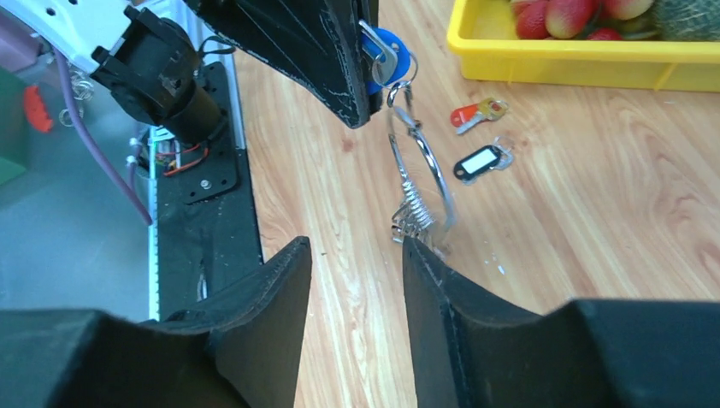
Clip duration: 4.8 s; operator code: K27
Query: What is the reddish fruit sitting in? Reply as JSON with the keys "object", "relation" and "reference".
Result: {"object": "reddish fruit", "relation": "in", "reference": "yellow container"}
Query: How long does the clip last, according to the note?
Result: 4.8 s
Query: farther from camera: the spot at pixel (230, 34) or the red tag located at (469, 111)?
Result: The red tag located at (469, 111).
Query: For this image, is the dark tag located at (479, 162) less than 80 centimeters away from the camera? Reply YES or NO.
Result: YES.
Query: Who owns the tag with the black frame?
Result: Can't tell from the photo.
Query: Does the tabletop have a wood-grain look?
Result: Yes, it does.
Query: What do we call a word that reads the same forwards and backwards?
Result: It is called a palindrome.
